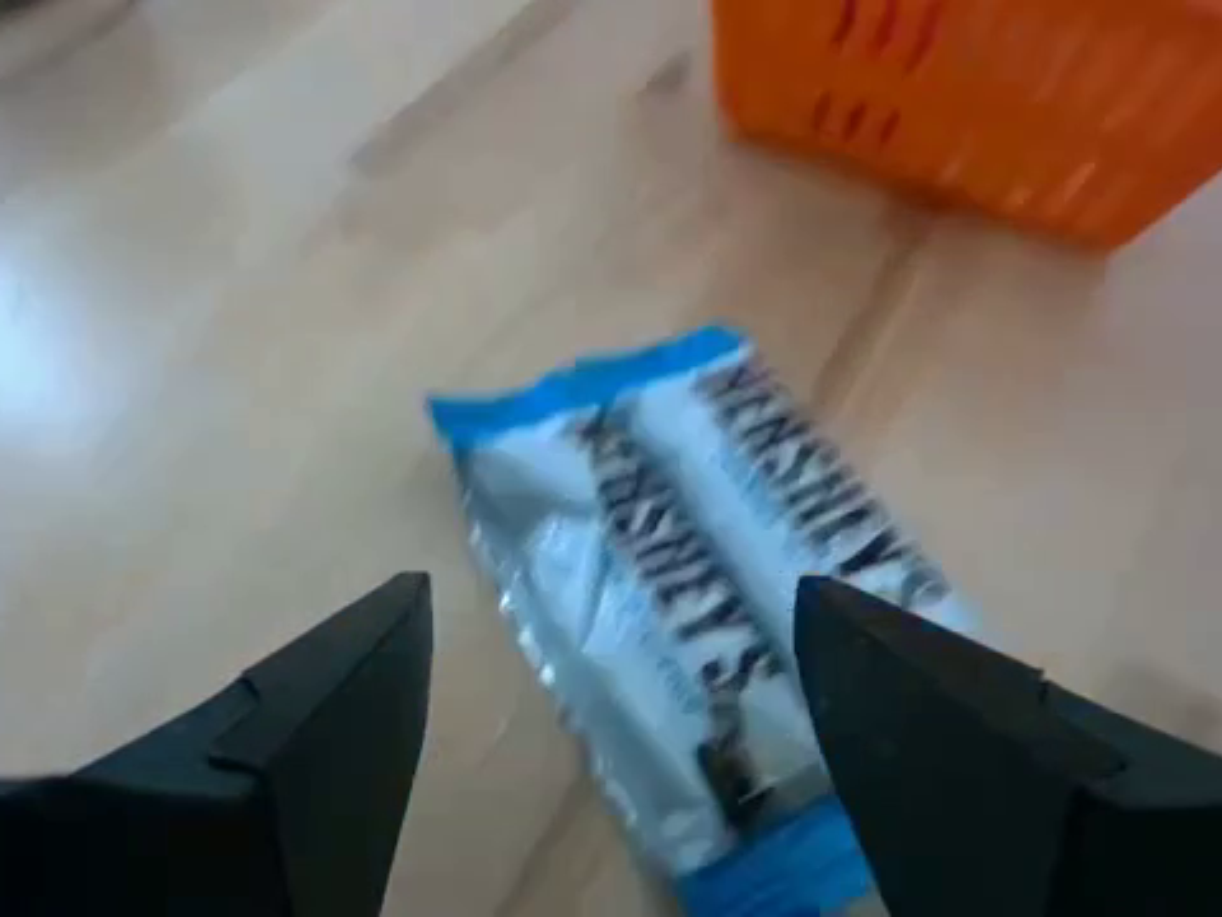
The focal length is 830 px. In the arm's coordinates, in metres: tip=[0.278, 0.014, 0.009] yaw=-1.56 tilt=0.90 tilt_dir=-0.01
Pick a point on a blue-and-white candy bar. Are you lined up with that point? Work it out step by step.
Blue-and-white candy bar: pixel (721, 599)
Going straight down, the gripper lands at: (611, 637)
Error right in the image ≈ 0.017 m
Error up in the image ≈ 0.006 m
Image right, in the arm's axes = (cos(yaw), sin(yaw)) = (cos(-1.56), sin(-1.56)) = (0.011, -1.000)
Image up, in the arm's axes = (-sin(yaw), cos(yaw)) = (1.000, 0.011)
Move = error right * image right + error up * image up = 0.017 * (0.011, -1.000) + 0.006 * (1.000, 0.011) = (0.006, -0.017) m
Target = tip + move = (0.278, 0.014) + (0.006, -0.017) = (0.284, -0.003) m
Length of the move = sqrt(0.006^2 + (-0.017)^2) = 0.018 m
Lined up (within 0.02 m)? 0.018 < 0.02, so yes
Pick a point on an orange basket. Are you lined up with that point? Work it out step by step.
Orange basket: pixel (994, 103)
Going straight down, the gripper lands at: (611, 637)
Error right in the image ≈ 0.071 m
Error up in the image ≈ 0.089 m
Image right, in the arm's axes = (cos(yaw), sin(yaw)) = (cos(-1.56), sin(-1.56)) = (0.011, -1.000)
Image up, in the arm's axes = (-sin(yaw), cos(yaw)) = (1.000, 0.011)
Move = error right * image right + error up * image up = 0.071 * (0.011, -1.000) + 0.089 * (1.000, 0.011) = (0.090, -0.070) m
Target = tip + move = (0.278, 0.014) + (0.090, -0.070) = (0.368, -0.056) m
Length of the move = sqrt(0.090^2 + (-0.070)^2) = 0.114 m
Lined up (within 0.02 m)? 0.114 >= 0.02, so no
